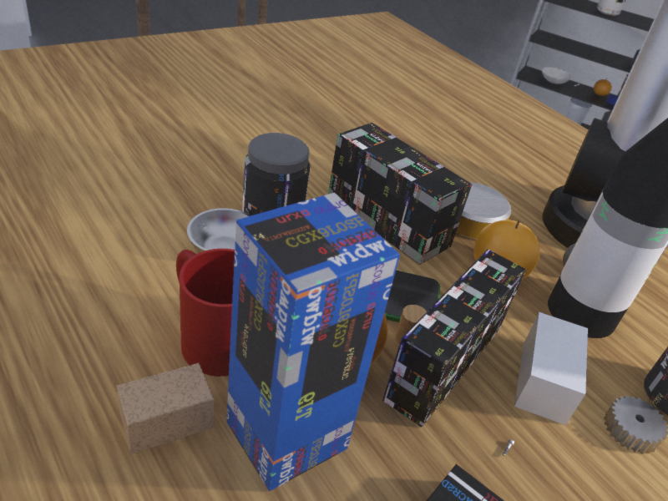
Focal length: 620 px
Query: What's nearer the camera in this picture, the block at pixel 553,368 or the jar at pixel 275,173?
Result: Pretty sure it's the block.
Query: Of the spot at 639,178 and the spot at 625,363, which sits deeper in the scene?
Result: The spot at 625,363 is deeper.
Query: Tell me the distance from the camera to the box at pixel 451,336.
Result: It's roughly 51.4 centimeters from the lens.
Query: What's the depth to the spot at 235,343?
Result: The camera is 44.9 centimeters from the spot at 235,343.
